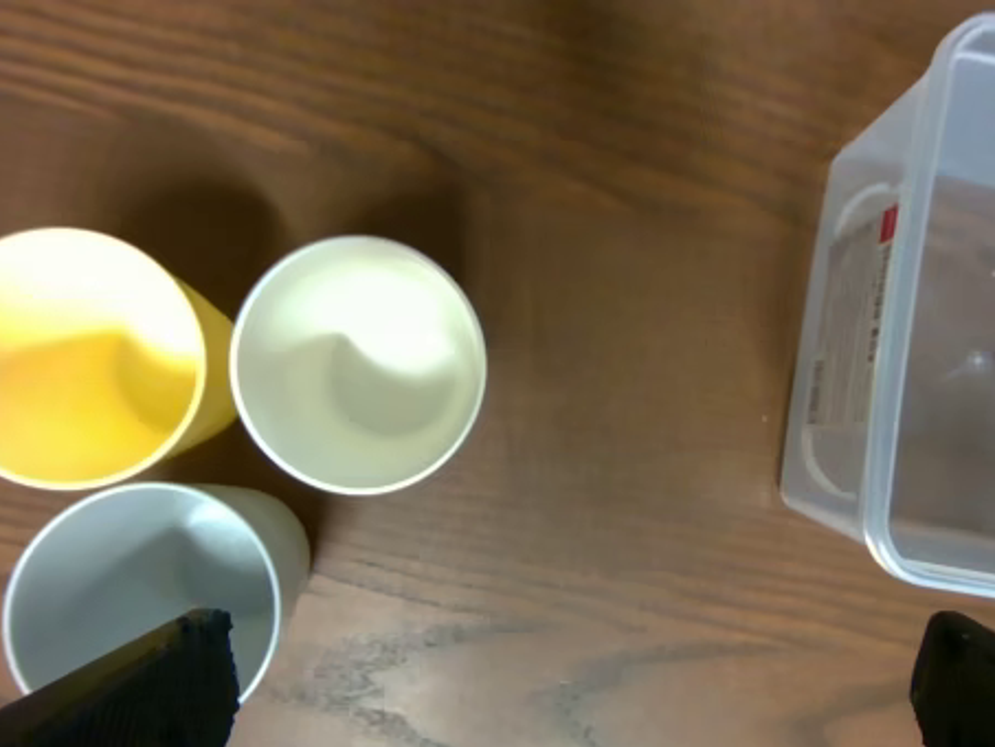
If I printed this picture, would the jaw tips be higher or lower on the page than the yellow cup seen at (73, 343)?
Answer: Lower
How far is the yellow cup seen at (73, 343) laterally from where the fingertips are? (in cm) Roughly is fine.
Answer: Left: 18 cm
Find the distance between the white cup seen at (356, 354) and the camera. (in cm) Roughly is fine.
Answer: 29 cm
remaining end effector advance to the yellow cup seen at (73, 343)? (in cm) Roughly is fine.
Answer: 17 cm
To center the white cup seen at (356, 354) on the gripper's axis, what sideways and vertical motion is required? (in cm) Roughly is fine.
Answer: Left: 9 cm, then down: 4 cm
